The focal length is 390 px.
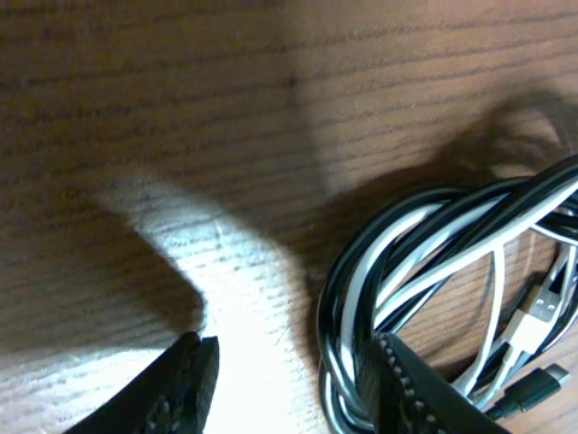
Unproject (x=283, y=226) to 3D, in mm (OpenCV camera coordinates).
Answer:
(-1, 2, 96)

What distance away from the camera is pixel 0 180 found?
0.220ft

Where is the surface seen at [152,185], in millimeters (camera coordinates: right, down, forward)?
(-27, -6, 78)

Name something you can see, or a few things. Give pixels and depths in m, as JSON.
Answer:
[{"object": "coil", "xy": [469, 241], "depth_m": 0.099}]

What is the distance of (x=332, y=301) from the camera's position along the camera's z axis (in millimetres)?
99

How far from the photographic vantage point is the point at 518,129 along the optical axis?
0.115 m

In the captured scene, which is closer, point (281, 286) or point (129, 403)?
point (129, 403)

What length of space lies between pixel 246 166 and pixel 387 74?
39 millimetres

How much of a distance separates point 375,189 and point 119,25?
6.8 centimetres

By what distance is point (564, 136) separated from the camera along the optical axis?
125 millimetres

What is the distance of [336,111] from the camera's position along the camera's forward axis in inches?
3.45

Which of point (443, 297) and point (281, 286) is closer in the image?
point (281, 286)

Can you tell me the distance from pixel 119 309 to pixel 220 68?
2.22 inches

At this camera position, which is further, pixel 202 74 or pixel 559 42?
pixel 559 42

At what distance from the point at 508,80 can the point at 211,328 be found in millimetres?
103

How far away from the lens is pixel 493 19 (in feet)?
0.310

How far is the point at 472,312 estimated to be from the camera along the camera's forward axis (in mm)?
150

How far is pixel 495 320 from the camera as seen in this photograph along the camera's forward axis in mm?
147
